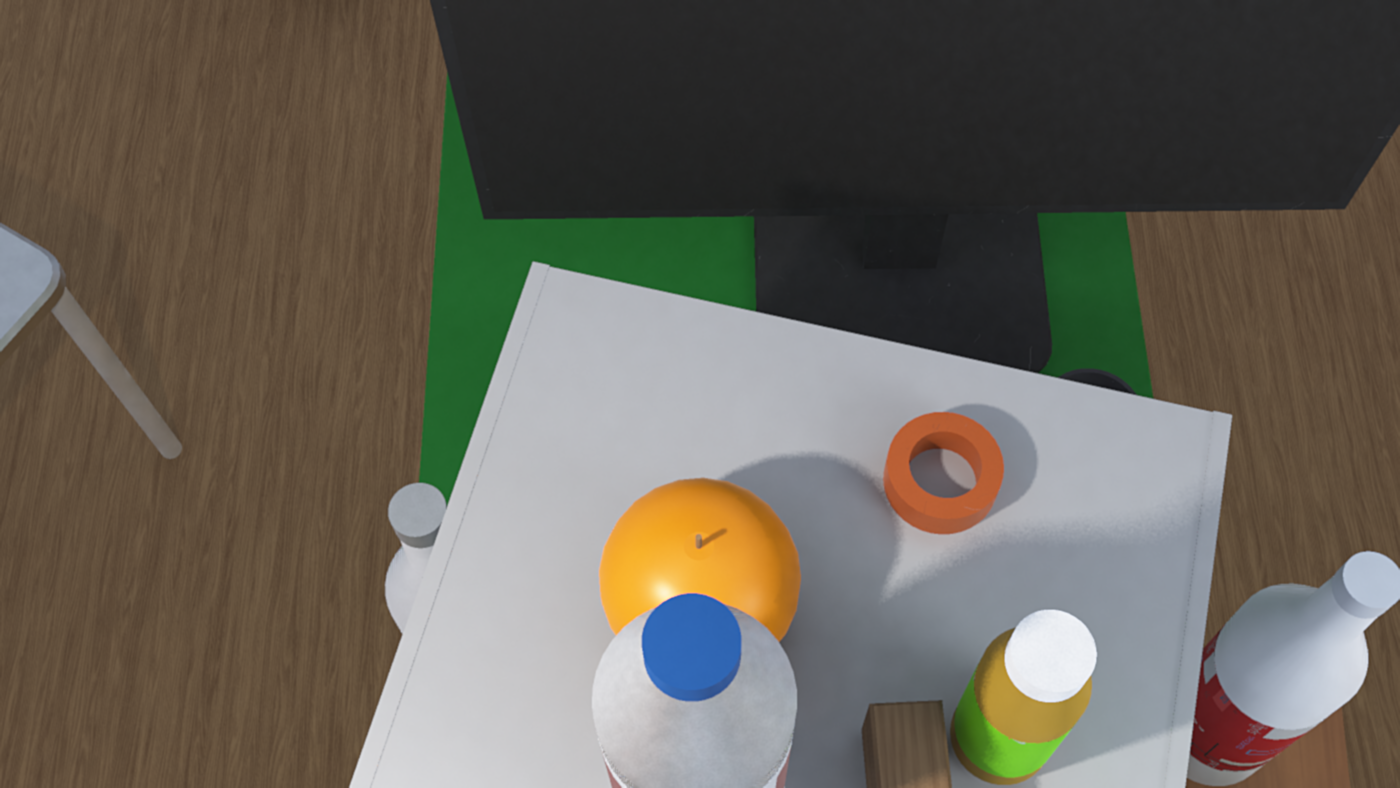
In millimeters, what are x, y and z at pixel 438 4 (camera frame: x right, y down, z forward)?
(-152, -226, 938)

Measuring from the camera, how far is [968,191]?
111.9 cm

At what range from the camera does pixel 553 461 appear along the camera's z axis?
735 millimetres

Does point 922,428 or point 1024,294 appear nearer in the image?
point 922,428

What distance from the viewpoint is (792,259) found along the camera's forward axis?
4.063 feet

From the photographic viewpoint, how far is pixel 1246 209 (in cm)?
114.4

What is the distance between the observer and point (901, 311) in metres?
1.218

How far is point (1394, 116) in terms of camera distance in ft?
3.426

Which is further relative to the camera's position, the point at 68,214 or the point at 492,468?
the point at 68,214

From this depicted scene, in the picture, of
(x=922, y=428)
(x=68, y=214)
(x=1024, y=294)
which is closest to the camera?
(x=922, y=428)

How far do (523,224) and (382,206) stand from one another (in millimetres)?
1119

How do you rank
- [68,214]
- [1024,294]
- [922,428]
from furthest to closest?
[68,214] > [1024,294] > [922,428]

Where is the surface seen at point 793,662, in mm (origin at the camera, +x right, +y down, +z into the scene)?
(40, 115, 693)

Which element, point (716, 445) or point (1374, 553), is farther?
point (1374, 553)

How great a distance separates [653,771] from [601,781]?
0.523ft

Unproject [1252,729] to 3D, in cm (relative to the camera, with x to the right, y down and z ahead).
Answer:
(32.4, 19.7, 94.9)

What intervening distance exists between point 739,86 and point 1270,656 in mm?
460

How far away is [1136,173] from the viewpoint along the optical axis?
1101 mm

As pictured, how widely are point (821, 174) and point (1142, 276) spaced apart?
1284 millimetres

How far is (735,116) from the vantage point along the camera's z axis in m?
1.039

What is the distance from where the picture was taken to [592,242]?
1259 mm

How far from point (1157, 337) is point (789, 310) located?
115.1cm

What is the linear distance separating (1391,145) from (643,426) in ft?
6.409
